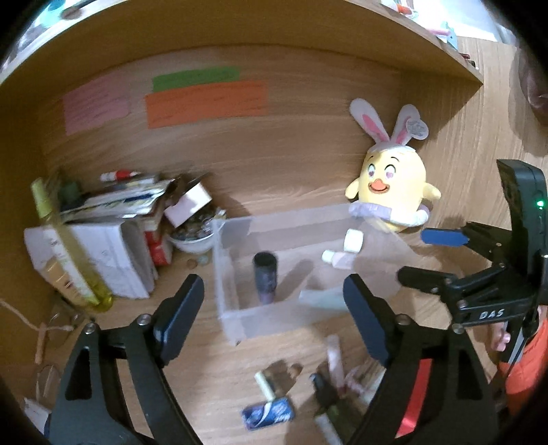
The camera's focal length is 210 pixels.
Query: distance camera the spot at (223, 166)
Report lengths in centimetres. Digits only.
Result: 36.4
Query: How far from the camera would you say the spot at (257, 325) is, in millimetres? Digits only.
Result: 204
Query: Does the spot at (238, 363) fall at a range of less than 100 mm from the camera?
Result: no
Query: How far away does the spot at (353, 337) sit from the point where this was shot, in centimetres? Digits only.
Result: 22.5
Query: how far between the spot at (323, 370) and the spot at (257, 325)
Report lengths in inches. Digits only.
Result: 3.8
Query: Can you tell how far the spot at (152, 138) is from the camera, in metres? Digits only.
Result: 0.295
